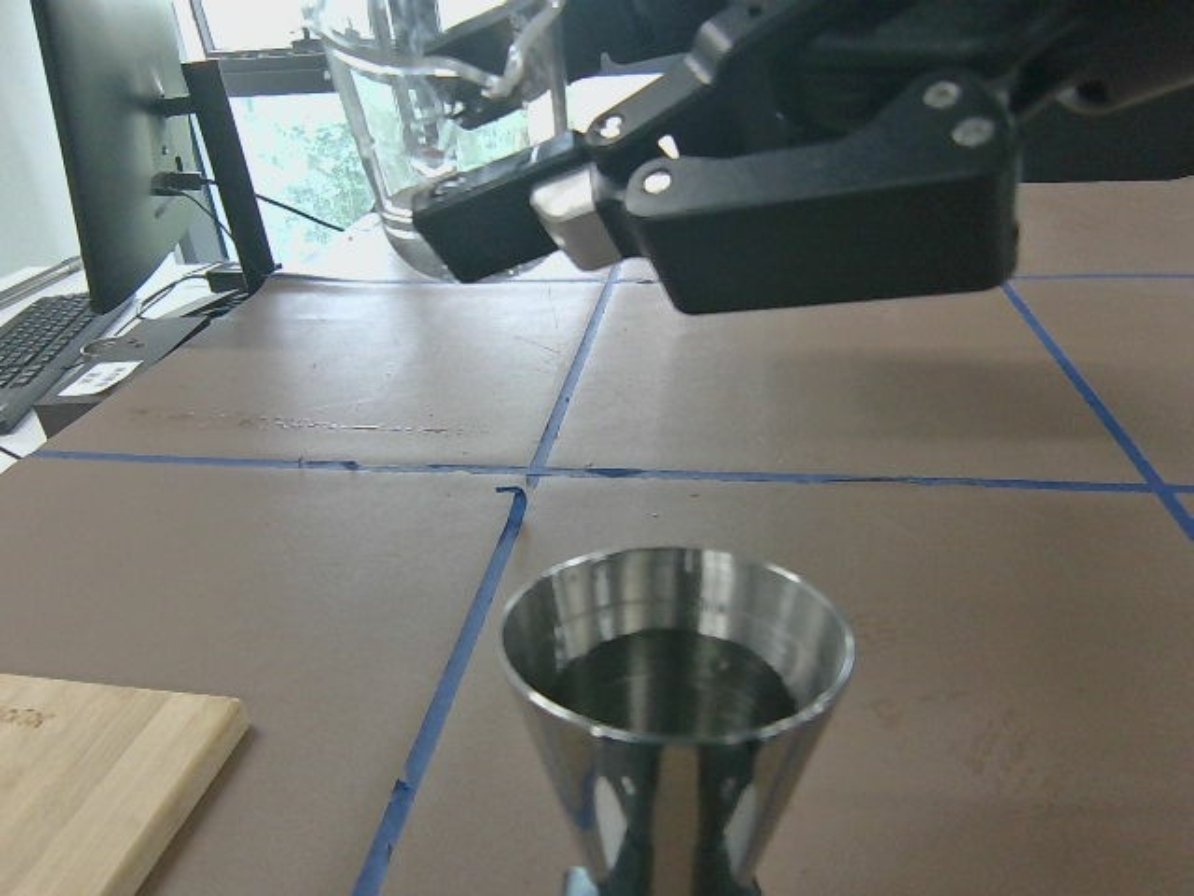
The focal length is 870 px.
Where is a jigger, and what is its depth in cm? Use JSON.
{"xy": [678, 695], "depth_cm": 18.2}
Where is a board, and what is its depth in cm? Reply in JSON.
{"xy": [105, 766], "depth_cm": 37.0}
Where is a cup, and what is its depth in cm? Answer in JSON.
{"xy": [450, 84], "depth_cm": 17.7}
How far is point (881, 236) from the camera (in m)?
0.137
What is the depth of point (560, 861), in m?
0.341
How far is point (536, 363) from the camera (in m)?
0.766
